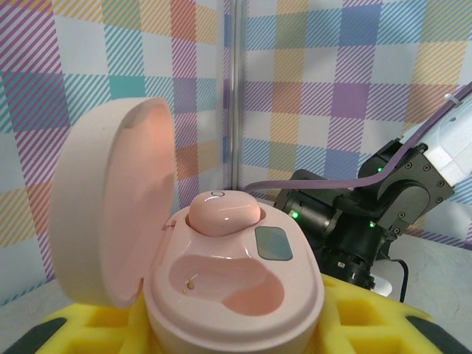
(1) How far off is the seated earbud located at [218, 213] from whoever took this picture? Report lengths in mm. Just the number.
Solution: 81
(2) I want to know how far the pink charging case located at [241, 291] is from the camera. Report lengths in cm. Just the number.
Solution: 6.3
